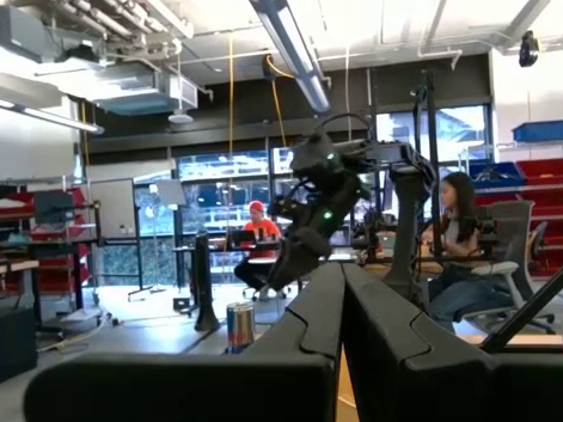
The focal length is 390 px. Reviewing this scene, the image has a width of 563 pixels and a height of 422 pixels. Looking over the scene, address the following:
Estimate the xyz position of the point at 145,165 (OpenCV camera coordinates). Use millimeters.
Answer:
(-1875, -628, 5490)

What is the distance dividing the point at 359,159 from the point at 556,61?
5.045 m

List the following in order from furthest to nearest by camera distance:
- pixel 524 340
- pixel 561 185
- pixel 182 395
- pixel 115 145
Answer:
pixel 115 145 → pixel 561 185 → pixel 524 340 → pixel 182 395

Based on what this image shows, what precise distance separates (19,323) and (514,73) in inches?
228.04

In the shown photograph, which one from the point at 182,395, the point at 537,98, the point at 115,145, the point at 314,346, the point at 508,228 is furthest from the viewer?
the point at 115,145

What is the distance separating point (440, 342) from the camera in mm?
61

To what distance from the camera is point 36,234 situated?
4.698 metres

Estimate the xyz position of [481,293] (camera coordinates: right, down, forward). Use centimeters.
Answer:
(109.2, 45.1, 203.9)

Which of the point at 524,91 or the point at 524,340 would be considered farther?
the point at 524,91

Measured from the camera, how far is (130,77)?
4.460 m

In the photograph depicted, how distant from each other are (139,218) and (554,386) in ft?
18.259

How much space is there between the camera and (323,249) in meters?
0.533

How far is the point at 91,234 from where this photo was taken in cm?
502.4

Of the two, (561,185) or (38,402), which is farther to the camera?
(561,185)

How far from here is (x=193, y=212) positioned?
5.198 m

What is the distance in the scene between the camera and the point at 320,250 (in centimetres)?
53.2

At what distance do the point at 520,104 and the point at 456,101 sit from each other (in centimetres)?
74.0

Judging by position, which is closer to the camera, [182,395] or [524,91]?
[182,395]

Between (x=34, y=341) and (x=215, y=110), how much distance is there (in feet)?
11.060

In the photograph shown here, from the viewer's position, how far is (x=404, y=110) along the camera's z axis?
4.839 meters

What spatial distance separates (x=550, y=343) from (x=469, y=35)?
4.480 meters

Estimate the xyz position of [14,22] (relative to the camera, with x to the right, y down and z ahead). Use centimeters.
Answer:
(-240.6, -171.0, 365.7)

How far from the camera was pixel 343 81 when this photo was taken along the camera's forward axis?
5044 millimetres
